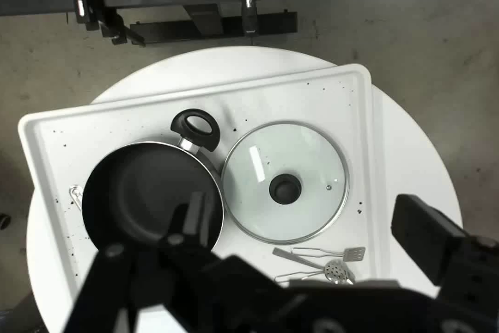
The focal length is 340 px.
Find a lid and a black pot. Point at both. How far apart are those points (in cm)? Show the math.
Lid: at (285, 188), depth ≈ 63.0 cm
Black pot: at (142, 185), depth ≈ 68.3 cm
Offset in the image plane ≈ 28.2 cm
Depth offset = 68.3 - 63.0 = 5.3 cm
Total distance = √(offset in the image plane² + depth offset²) = √(28.2² + 5.3²) = 28.7 cm
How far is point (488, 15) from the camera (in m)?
1.240
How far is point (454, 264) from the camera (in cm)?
9.7
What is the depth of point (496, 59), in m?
1.271
